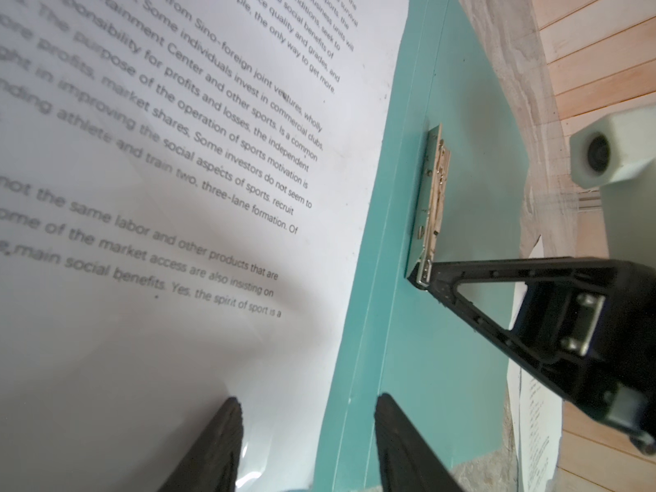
Which lies at the greater depth: the surface at (215, 452) or the surface at (313, 149)?
Answer:
surface at (313, 149)
Which lies at the greater depth: the surface at (352, 192) or the surface at (386, 456)?
Answer:
surface at (352, 192)
Which lies at the greater depth: the surface at (452, 73) or the surface at (75, 397)?
Answer:
surface at (452, 73)
distance camera the surface at (281, 67)
Report lengths in inches. Digits only.
Answer:
4.3
how far away is the surface at (215, 452) from the surface at (452, 73)
Report lengths in inches. Digits only.
Answer:
9.9
distance from the surface at (352, 192) to the surface at (281, 67)? Report lengths in inches. Digits only.
Answer:
2.3
